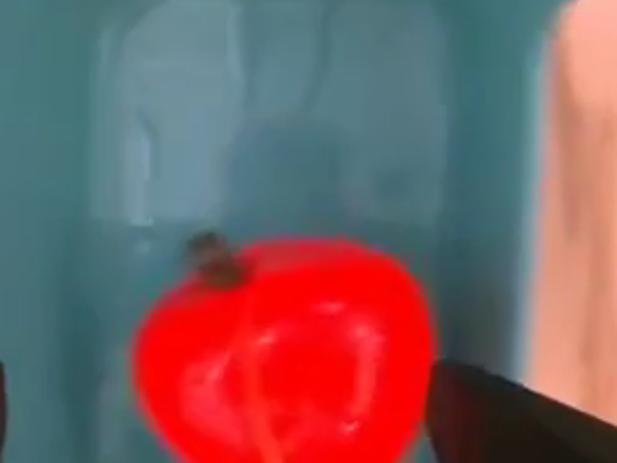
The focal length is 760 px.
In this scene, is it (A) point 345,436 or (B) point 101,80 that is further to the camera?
(B) point 101,80

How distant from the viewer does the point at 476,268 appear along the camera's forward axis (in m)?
0.170

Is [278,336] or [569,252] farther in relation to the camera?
[569,252]

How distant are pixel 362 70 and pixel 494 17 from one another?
0.103 ft

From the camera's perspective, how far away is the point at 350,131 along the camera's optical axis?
0.180m

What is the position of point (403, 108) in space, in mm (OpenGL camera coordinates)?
(20, 28, -180)

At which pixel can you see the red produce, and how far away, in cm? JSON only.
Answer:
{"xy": [287, 373], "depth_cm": 13.2}

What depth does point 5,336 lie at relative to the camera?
0.132 meters

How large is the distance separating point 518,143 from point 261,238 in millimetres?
59

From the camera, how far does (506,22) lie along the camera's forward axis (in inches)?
6.18

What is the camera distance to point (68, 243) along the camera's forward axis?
6.49 inches

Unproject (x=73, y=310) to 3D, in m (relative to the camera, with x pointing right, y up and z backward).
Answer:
(-0.053, -0.018, -0.164)

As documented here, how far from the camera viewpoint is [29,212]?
0.145 metres

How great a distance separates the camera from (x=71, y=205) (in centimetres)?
16.6

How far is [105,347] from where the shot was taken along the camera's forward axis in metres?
0.174

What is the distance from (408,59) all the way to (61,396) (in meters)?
0.108

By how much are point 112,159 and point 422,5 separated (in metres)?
0.078
